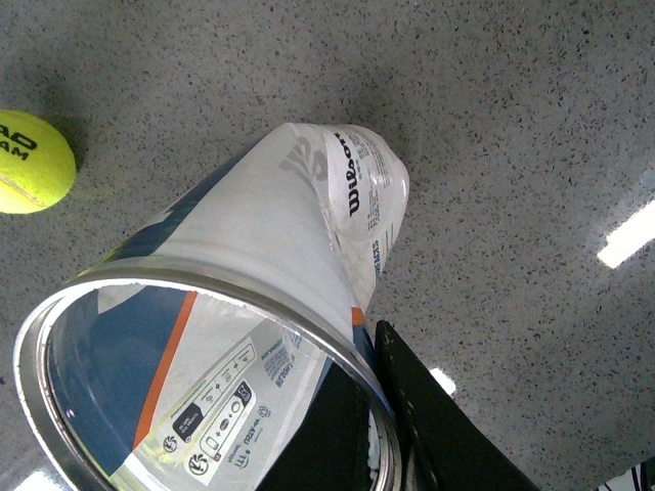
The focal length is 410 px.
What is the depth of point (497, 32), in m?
0.232
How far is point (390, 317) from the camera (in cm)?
28.7
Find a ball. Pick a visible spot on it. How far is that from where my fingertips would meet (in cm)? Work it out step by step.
Where the fingertips would meet: pixel (363, 337), depth ≈ 10.2 cm
Ball: pixel (37, 161), depth ≈ 25.4 cm
Forward = object depth − fingertip depth = 25.4 − 10.2 = 15.2 cm
Right of the fingertips ≈ -19.1 cm
Down from the fingertips ≈ -7.8 cm
Distance = √(forward² + right² + down²) = √(15.2² + (-19.1)² + (-7.8)²) = 25.6 cm
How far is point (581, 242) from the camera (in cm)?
25.2
